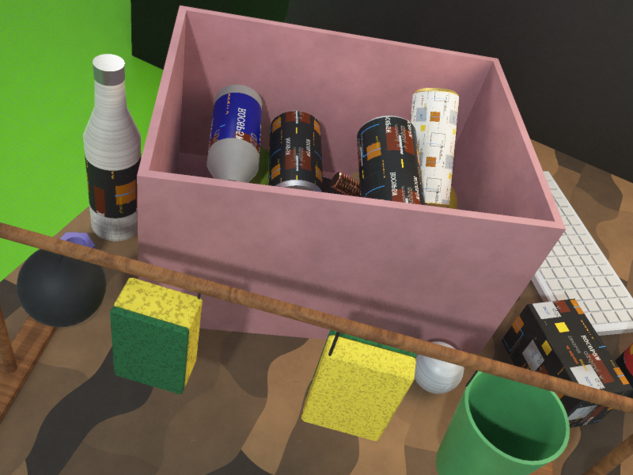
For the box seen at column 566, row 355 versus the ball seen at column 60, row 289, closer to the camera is the ball.
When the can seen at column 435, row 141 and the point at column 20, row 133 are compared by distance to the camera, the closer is the can seen at column 435, row 141.
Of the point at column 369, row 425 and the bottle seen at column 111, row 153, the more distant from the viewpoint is the bottle seen at column 111, row 153.
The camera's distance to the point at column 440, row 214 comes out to 59 centimeters.
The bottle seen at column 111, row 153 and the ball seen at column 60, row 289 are 24 centimeters apart.
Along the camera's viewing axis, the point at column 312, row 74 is 81 centimeters out.
